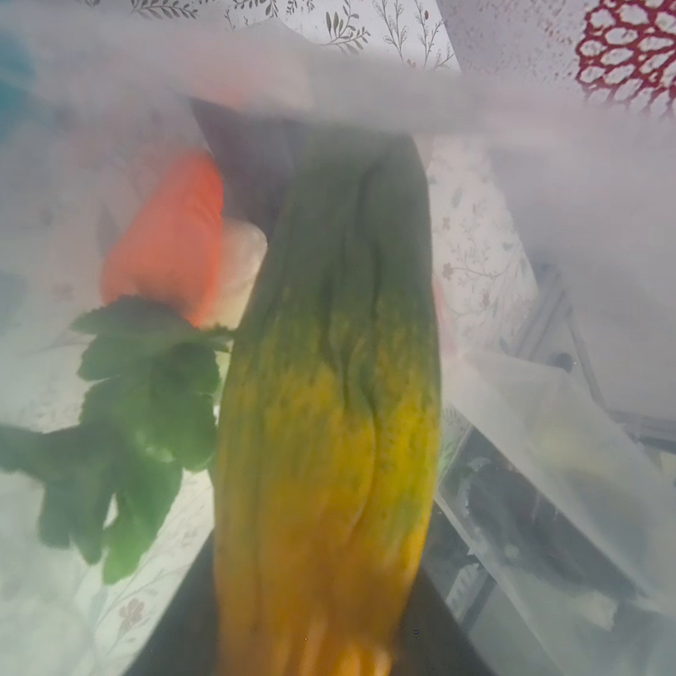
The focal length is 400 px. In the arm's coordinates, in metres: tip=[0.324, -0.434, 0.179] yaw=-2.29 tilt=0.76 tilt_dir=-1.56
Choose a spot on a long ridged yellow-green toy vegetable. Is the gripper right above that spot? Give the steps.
Long ridged yellow-green toy vegetable: at (325, 394)
Going straight down, the gripper lands at: (126, 410)
Gap right in the image ≈ -0.010 m (measured in the arm's xy plane; from this camera angle, the point appears right of the landing spot)
Gap up in the image ≈ 0.038 m
Image right, in the arm's axes = (cos(yaw), sin(yaw)) = (cos(-2.29), sin(-2.29)) = (-0.659, -0.752)
Image up, in the arm's axes = (-sin(yaw), cos(yaw)) = (0.752, -0.659)
Move = gap right · image right + gap up · image up = -0.010 · (-0.659, -0.752) + 0.038 · (0.752, -0.659) = (0.035, -0.018) m
Goal = tip + move = (0.324, -0.434) + (0.035, -0.018) = (0.359, -0.452) m
Distance to move = √(0.035² + (-0.018)²) = 0.039 m
Lined up (within 0.02 m)? 0.039 ≥ 0.02, so no
